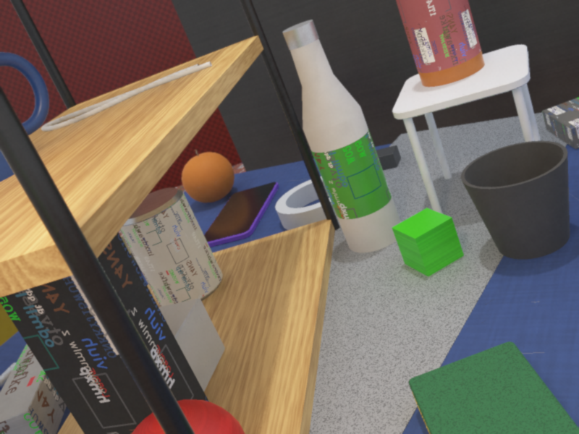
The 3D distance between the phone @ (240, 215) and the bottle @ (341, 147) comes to 0.295 metres.
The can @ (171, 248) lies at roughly 0.646 metres from the camera.
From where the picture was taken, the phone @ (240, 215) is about 0.883 metres away.
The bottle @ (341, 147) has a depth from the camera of 0.620 metres.
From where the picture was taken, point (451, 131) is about 0.889 metres away.
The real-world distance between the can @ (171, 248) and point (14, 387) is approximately 0.190 metres.
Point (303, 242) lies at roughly 0.710 metres from the camera.
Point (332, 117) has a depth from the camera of 0.612 metres.
